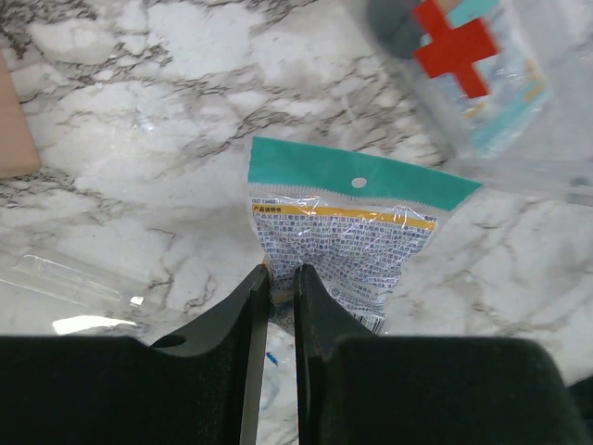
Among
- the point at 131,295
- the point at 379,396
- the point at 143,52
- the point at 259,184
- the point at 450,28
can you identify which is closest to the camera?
the point at 379,396

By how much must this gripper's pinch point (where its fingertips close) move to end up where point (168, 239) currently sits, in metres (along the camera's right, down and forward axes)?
(-0.075, -0.011, 0.076)

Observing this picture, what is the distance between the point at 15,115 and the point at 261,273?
0.527 feet

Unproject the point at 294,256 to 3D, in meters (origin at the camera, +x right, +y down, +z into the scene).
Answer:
(-0.002, 0.011, 0.134)

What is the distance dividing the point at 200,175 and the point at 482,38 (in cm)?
16.5

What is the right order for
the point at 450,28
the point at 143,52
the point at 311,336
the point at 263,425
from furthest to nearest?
the point at 263,425 → the point at 143,52 → the point at 450,28 → the point at 311,336

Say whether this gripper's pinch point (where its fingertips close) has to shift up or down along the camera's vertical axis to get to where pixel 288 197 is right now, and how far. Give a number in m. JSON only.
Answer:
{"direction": "up", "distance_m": 0.028}

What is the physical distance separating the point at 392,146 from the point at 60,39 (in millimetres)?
207

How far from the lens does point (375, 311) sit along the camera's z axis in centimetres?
15.5

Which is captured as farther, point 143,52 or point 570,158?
point 570,158

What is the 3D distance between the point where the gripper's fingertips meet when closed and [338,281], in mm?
24

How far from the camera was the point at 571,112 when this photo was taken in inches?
11.55

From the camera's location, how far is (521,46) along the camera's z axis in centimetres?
22.4

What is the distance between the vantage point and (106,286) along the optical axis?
0.220 m

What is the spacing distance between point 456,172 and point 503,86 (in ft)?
0.221

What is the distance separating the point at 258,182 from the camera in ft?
0.388

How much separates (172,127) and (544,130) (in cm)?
28.3

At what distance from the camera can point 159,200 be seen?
0.219 m

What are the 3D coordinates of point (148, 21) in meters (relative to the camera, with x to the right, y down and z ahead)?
(-0.084, -0.114, 0.200)

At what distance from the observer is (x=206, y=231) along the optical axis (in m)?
0.231

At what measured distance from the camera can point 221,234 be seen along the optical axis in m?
0.234

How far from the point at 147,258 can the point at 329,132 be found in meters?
0.141

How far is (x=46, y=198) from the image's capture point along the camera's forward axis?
7.97 inches

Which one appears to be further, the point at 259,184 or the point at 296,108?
the point at 296,108

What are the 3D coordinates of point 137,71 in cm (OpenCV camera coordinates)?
(-9.1, -8.8, 20.3)

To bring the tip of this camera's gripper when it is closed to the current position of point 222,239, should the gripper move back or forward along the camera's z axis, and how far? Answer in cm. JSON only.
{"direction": "forward", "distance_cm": 8.5}
